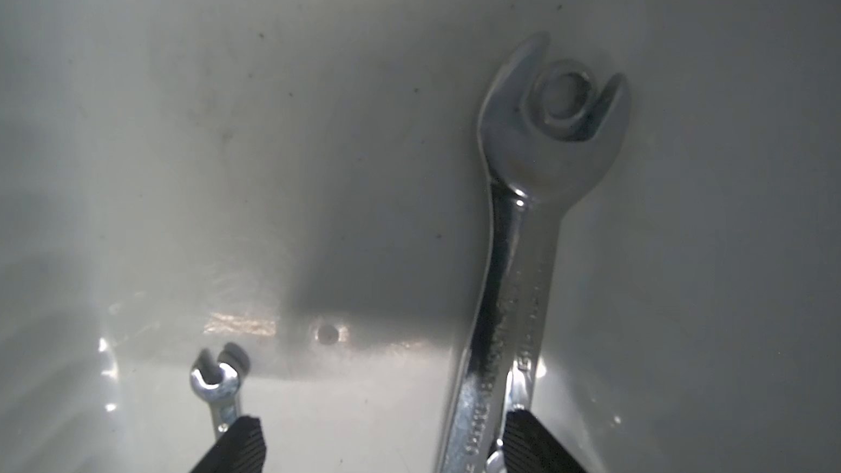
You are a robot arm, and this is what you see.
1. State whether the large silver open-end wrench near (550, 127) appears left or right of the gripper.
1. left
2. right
2.
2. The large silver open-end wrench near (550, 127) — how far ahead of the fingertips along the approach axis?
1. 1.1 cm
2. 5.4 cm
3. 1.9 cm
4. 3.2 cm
4.
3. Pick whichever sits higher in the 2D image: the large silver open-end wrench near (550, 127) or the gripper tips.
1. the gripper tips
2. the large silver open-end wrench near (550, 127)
2.
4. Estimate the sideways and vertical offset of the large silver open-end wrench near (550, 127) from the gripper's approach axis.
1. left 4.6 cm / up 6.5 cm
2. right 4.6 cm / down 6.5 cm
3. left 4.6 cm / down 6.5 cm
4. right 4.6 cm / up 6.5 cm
4.
